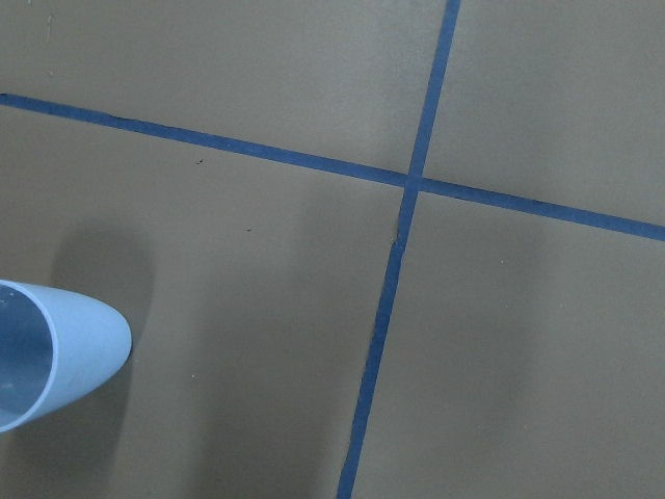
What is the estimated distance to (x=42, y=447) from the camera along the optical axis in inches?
13.75

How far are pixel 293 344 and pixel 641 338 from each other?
0.241 m

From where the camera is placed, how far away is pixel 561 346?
332 millimetres

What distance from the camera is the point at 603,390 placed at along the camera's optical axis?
0.328m

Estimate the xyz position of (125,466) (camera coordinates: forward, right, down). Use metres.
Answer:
(0.344, -0.149, 0.157)

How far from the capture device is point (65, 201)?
0.367 meters

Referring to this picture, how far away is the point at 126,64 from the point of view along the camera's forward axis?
375 mm

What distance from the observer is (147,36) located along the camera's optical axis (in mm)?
377

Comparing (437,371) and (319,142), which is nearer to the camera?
(437,371)

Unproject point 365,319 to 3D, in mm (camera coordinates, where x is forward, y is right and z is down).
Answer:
(343, 22, 51)

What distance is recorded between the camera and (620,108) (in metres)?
0.346

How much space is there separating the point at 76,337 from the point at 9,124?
214mm

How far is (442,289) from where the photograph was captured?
1.121 feet

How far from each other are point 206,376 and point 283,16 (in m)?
0.278

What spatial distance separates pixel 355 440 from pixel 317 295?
0.104 m

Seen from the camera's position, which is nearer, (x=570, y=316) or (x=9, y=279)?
(x=570, y=316)

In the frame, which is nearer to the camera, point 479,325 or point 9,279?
point 479,325

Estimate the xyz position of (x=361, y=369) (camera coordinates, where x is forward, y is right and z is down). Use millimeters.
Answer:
(340, 19, 86)

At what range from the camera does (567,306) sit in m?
0.335

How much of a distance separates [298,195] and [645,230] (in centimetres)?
24.7

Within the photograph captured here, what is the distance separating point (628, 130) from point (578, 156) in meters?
0.041
